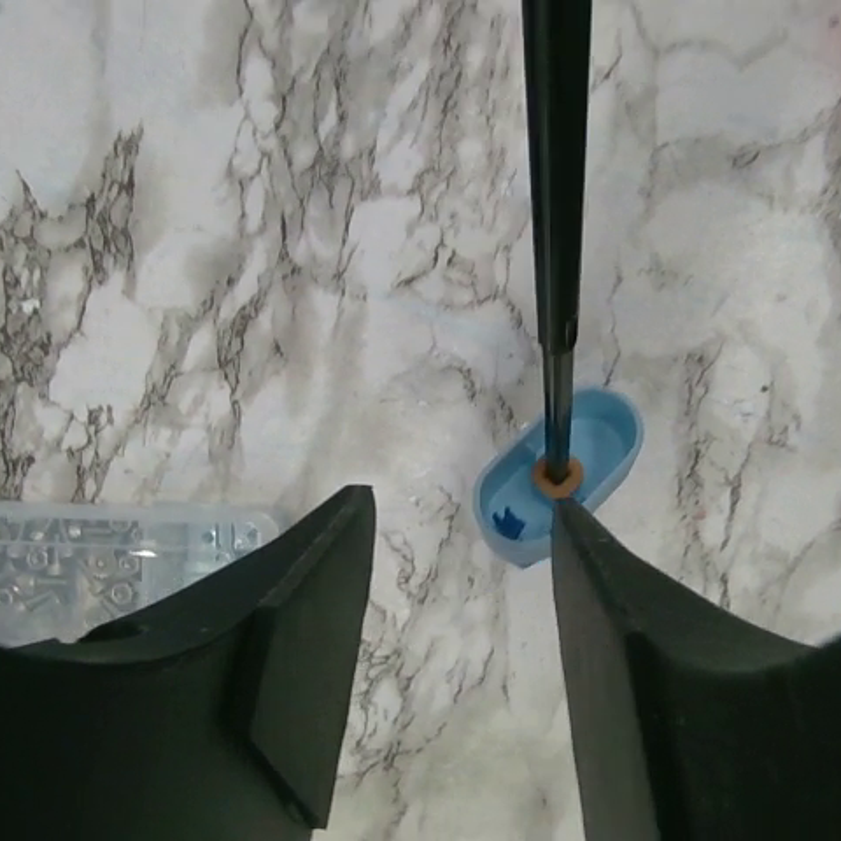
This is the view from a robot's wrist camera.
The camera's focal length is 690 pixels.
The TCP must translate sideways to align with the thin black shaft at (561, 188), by 17 millimeters right.
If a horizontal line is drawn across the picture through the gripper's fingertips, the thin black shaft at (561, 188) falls above it.
